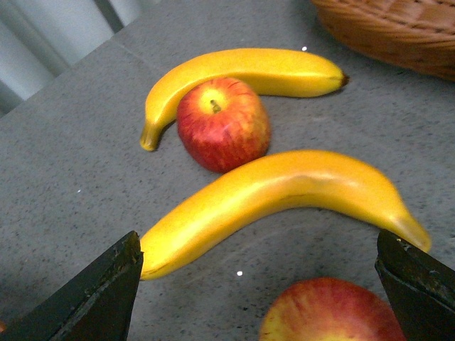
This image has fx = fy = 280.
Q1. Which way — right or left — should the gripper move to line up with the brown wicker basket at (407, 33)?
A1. Right.

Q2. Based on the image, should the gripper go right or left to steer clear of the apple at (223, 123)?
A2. Right.

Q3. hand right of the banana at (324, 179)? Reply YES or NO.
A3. NO.

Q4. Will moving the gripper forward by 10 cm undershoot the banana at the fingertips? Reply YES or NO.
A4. NO.

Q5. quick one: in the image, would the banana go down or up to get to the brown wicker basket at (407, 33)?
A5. Up.

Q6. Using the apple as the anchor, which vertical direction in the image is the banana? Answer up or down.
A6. Down.

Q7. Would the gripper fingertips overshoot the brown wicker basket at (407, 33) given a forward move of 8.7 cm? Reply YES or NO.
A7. NO.

